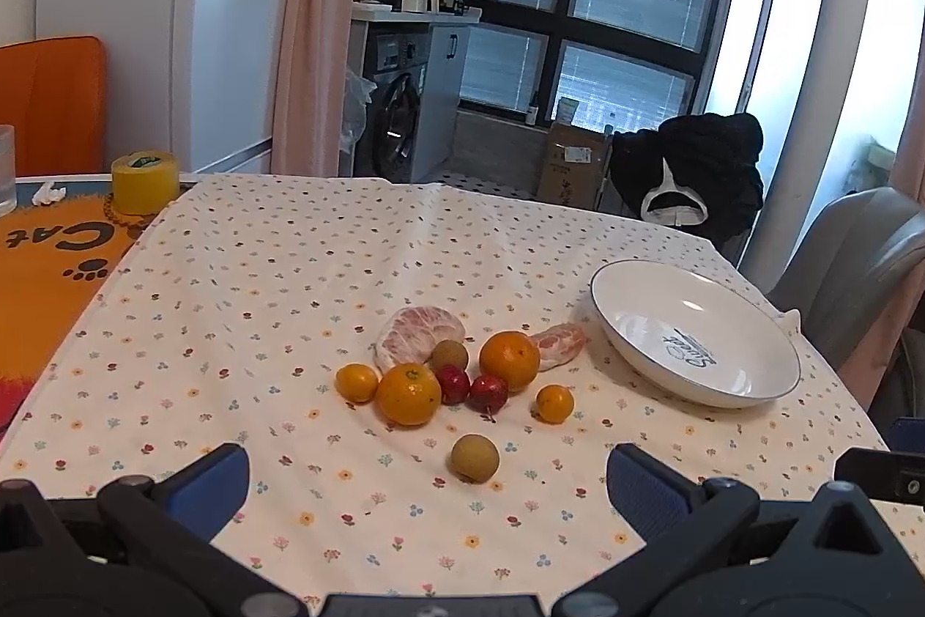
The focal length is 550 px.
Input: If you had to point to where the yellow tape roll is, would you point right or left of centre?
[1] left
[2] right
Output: 1
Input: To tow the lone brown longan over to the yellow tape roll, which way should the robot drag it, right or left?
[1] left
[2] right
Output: 1
